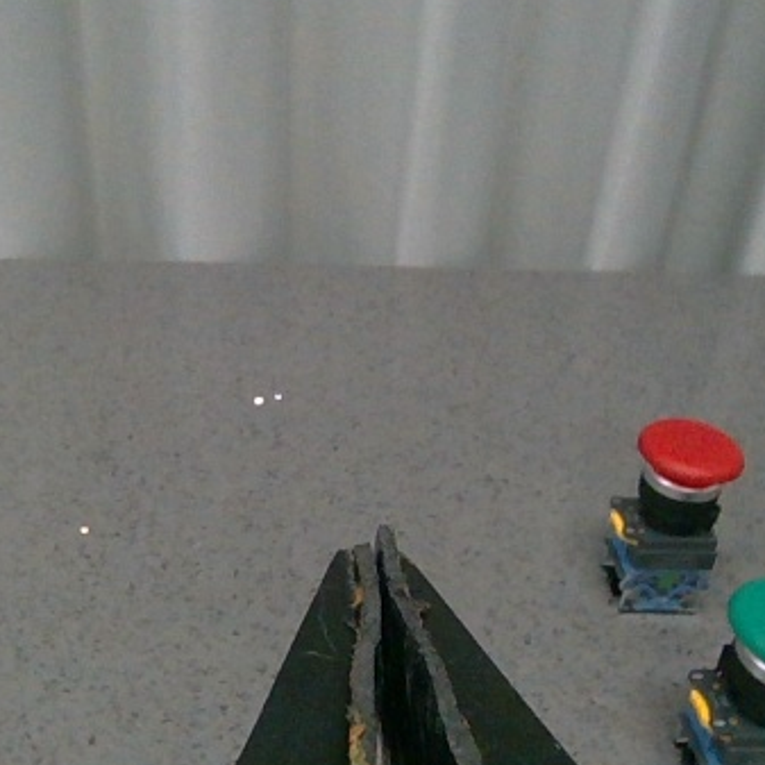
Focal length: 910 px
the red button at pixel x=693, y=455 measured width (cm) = 4
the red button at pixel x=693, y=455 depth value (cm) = 34
